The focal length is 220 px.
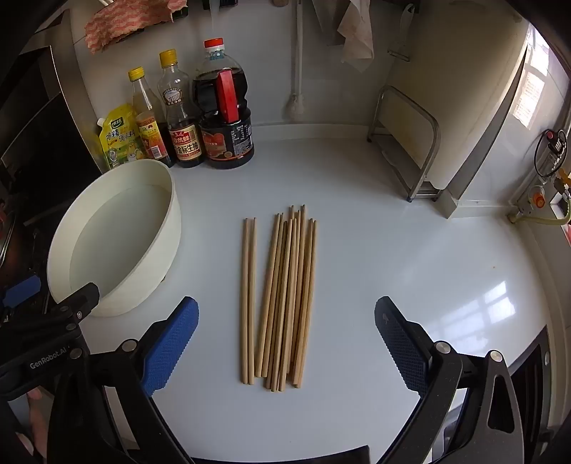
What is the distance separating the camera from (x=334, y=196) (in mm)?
373

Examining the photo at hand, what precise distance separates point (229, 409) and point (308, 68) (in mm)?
572

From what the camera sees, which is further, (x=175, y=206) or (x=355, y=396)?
(x=175, y=206)

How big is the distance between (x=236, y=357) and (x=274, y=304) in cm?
8.2

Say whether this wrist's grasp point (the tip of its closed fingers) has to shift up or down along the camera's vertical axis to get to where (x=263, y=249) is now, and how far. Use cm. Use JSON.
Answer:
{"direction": "up", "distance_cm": 2.8}

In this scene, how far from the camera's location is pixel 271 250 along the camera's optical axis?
311mm

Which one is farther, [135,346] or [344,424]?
[344,424]

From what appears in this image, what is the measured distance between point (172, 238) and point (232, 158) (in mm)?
206

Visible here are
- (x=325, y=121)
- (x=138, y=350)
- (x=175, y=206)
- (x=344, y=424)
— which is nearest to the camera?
(x=138, y=350)

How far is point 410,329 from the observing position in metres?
0.08

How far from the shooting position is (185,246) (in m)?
0.32

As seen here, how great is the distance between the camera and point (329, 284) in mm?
285

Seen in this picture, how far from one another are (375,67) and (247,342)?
55.7 cm

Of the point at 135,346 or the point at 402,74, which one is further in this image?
the point at 402,74

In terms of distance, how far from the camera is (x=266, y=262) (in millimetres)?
302

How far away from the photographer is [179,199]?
37.1cm

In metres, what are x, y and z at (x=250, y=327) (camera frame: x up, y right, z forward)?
(-0.102, -0.044, 0.250)

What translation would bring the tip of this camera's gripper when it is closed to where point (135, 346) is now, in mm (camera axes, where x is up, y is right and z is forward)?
(-3, -59, -66)

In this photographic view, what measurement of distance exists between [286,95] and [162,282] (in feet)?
1.40

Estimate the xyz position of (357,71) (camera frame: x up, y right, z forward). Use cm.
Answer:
(36.4, 15.1, 34.2)

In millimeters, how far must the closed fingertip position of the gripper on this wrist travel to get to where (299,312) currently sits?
142

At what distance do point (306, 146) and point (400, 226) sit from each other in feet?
0.88

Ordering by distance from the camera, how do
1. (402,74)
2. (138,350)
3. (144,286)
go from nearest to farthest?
1. (138,350)
2. (144,286)
3. (402,74)

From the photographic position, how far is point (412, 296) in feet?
0.89

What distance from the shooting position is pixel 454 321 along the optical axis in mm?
246

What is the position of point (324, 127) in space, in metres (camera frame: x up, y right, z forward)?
(0.269, 0.088, 0.456)

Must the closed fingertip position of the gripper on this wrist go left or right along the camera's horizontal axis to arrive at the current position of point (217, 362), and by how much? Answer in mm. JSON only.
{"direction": "left", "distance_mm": 84}
